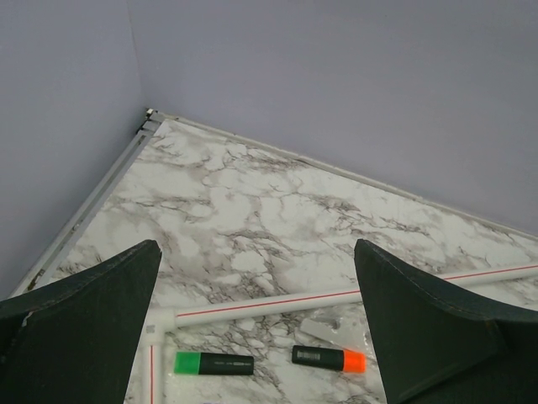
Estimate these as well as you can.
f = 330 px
What distance separates the orange-capped marker @ (x=337, y=359) from the camera? Give it in m. -> 0.461 meters.
Should the TCP slide left or right to align with the orange-capped marker @ (x=337, y=359)? -> Right.
